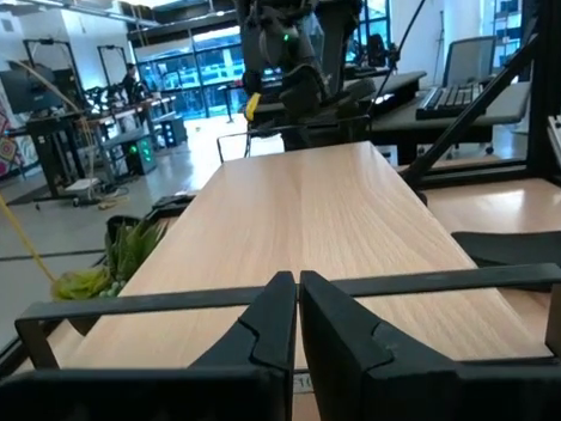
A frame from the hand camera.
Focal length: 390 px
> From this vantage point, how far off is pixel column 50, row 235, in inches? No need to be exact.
~125 inches
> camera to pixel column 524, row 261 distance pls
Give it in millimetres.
~417 millimetres
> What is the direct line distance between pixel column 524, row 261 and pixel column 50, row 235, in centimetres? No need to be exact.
~355 centimetres
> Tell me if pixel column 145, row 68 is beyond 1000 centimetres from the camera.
no
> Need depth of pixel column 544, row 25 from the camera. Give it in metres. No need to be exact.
~0.63 metres
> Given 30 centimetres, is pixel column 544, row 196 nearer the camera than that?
no
